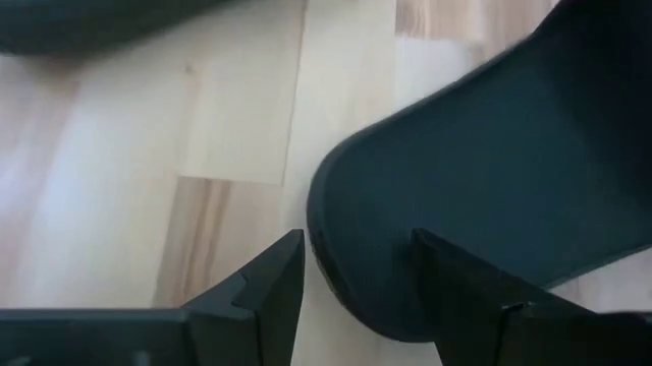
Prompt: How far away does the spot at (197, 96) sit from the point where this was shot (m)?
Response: ~0.147 m

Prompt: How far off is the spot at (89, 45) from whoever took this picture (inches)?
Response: ~5.5 in

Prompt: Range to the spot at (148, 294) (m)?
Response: ~0.126 m

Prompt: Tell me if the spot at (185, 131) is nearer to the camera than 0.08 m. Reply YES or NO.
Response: NO

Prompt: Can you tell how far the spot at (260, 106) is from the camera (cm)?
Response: ~14.7 cm

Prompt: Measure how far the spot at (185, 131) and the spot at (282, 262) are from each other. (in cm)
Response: ~9.2 cm

